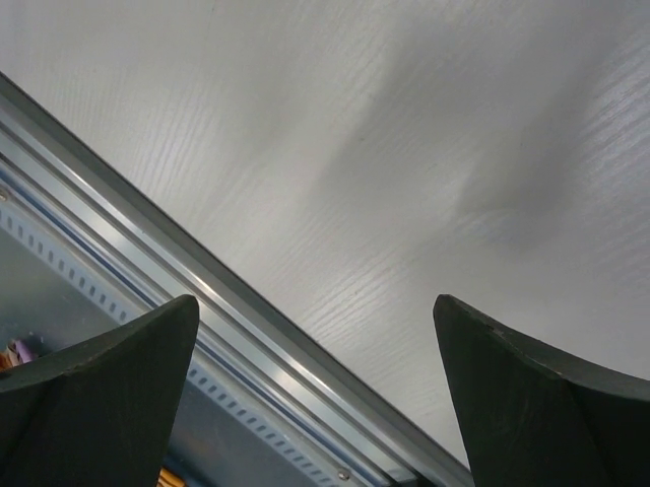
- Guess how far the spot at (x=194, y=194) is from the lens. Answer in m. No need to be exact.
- 0.23 m
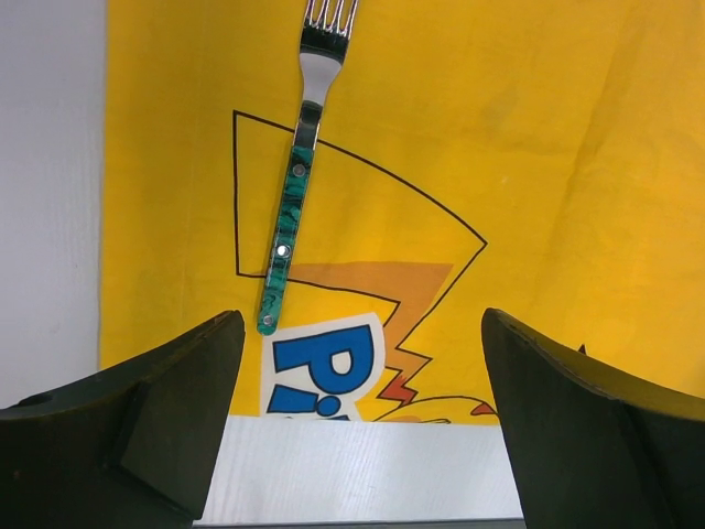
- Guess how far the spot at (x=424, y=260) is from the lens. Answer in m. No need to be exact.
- 0.27 m
